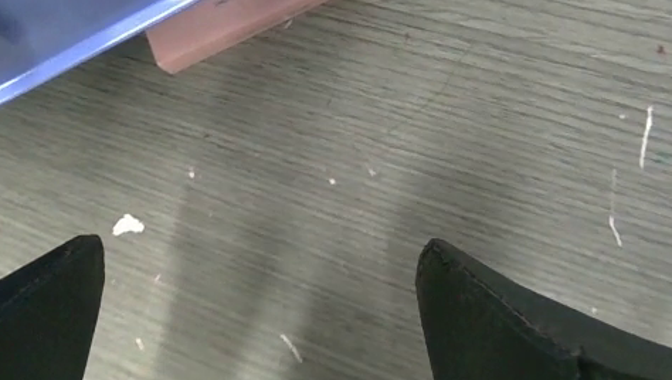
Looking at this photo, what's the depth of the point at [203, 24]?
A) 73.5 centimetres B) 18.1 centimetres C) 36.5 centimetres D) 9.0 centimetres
B
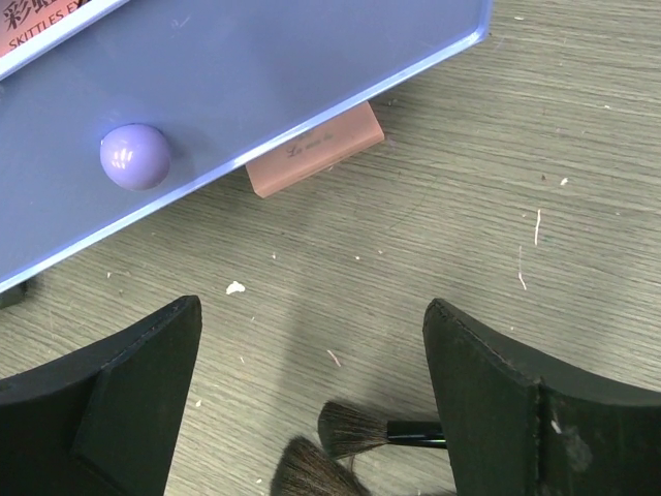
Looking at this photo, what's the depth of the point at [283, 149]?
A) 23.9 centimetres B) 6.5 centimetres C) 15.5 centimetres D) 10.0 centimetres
A
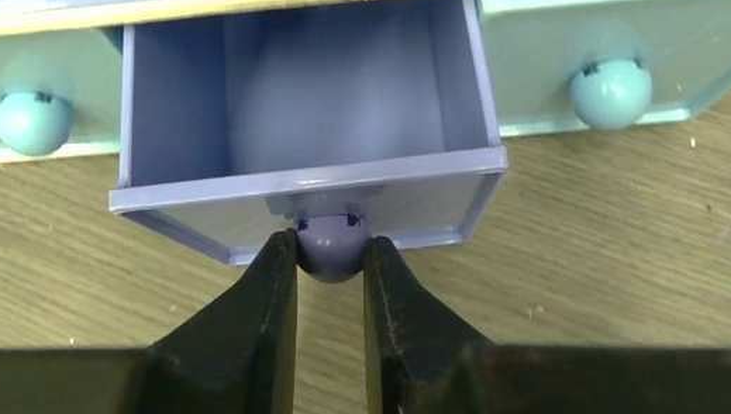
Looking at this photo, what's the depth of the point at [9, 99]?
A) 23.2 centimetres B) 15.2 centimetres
B
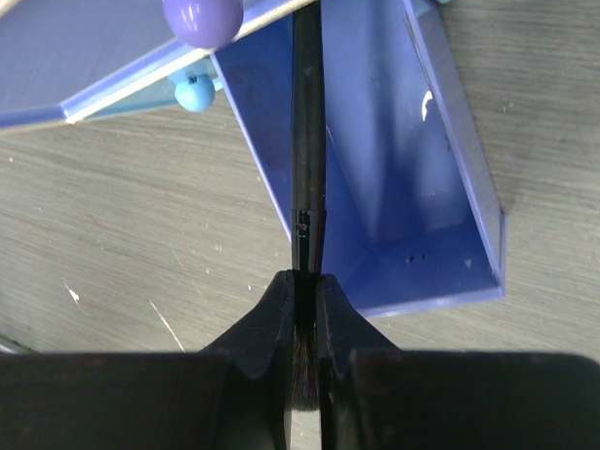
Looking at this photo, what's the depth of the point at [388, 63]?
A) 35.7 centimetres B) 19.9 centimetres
B
